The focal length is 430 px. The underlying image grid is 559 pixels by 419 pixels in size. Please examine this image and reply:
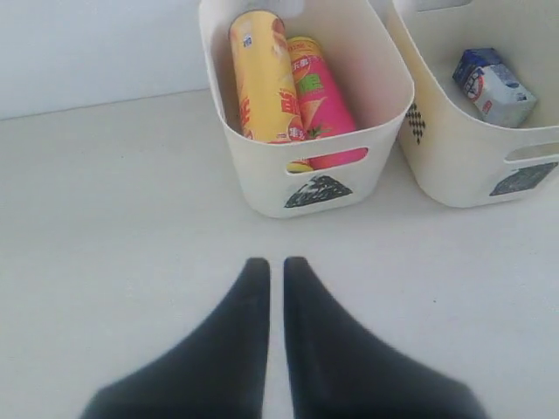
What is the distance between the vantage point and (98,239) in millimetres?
481

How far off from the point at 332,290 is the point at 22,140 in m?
0.445

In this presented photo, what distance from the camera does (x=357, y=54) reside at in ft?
1.600

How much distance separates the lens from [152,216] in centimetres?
49.4

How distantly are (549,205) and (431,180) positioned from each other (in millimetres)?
143

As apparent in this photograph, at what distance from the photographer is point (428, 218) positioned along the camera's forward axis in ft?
1.568

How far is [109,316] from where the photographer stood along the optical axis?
1.411ft

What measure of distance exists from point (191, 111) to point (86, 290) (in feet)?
0.871

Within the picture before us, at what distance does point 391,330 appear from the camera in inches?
16.17

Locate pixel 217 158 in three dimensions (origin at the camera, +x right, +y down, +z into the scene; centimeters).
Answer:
(-7.5, -4.0, 53.8)

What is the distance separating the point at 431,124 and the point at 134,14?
0.350m

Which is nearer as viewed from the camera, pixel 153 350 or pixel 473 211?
pixel 153 350

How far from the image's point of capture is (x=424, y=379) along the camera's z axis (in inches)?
2.23

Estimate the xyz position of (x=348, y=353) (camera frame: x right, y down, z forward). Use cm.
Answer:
(1.1, 2.5, 6.7)

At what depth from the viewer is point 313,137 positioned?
46.2cm

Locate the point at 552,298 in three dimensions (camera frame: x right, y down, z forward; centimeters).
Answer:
(26.8, 10.6, 42.4)

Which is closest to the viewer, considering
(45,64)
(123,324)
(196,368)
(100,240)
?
(196,368)

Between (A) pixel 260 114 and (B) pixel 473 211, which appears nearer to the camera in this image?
(A) pixel 260 114

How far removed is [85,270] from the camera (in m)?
0.460

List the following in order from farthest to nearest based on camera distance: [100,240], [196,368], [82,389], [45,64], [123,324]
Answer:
[45,64] → [100,240] → [123,324] → [82,389] → [196,368]

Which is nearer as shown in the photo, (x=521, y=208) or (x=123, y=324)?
(x=123, y=324)

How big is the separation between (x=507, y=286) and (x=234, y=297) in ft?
1.382

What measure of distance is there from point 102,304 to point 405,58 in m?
0.394
